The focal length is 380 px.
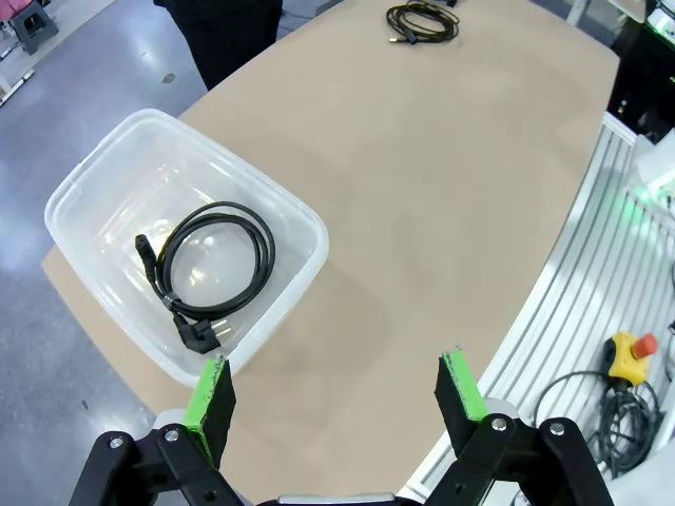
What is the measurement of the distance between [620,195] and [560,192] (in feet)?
1.140

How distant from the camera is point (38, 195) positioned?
62.17 inches

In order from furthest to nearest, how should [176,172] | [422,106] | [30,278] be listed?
[30,278]
[422,106]
[176,172]

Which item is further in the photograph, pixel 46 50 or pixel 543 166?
pixel 46 50

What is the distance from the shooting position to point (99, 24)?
2.159 metres

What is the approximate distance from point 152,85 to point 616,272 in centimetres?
225.6

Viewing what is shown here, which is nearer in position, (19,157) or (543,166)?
(543,166)

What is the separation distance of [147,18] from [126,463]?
3.032 m

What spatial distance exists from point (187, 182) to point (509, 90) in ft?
1.901

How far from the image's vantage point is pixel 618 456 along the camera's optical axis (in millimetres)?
479

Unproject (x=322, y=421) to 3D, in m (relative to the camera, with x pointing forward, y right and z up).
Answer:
(0.407, -0.017, -0.184)

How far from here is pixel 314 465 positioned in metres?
0.388

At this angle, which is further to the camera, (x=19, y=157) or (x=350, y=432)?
(x=19, y=157)

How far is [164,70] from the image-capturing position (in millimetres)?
1884

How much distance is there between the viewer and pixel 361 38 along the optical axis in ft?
2.148

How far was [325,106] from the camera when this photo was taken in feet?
1.905

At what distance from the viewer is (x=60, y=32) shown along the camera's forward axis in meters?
2.189

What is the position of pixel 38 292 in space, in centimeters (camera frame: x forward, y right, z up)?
(138.3, -138.6, -15.5)

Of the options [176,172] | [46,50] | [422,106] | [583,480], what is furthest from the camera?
[46,50]

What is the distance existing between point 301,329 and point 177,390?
170 mm

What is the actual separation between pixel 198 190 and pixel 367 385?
0.340m

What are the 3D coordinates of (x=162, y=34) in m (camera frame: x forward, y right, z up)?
(2.034, -1.152, 1.490)

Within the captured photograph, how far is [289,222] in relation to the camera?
412mm
